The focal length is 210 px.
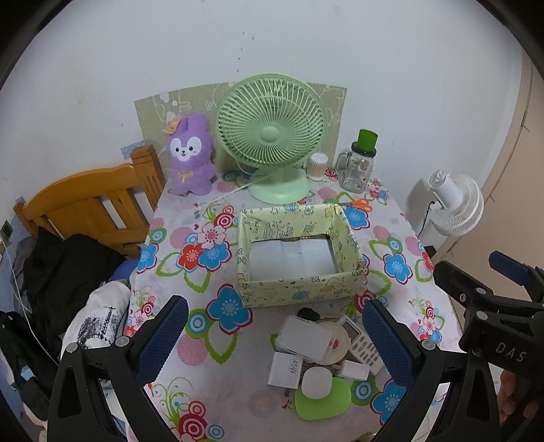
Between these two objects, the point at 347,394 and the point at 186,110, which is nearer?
the point at 347,394

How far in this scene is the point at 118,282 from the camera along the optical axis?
1.770 feet

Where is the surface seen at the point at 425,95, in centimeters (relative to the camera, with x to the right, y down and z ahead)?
(52.1, -48.9, 44.8)

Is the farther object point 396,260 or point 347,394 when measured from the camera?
point 396,260

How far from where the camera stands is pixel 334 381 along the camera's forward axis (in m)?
0.266

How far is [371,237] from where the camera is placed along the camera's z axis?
1.544ft

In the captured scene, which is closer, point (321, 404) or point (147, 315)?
point (321, 404)

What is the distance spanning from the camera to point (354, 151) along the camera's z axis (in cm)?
49.0

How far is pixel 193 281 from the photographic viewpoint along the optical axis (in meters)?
0.386

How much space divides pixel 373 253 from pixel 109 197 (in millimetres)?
835

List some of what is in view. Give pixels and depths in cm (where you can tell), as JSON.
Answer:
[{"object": "counter", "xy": [177, 367], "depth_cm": 27.7}, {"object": "cotton swab tub", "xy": [317, 167], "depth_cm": 57.2}, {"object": "green fan", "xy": [272, 136], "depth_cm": 34.8}, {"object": "purple plush toy", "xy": [190, 156], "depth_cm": 47.6}, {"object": "glass jar", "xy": [357, 170]}, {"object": "clear plastic case", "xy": [306, 337]}]

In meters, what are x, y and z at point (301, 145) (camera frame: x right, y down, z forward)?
(0.053, -0.176, 0.369)

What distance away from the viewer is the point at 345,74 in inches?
16.67

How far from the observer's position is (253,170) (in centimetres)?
62.5

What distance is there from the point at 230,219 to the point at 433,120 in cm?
81.3

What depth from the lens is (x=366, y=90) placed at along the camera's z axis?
459 mm

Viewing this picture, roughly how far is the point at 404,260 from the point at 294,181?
14.02 inches

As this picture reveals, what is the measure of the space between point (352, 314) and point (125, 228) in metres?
0.855
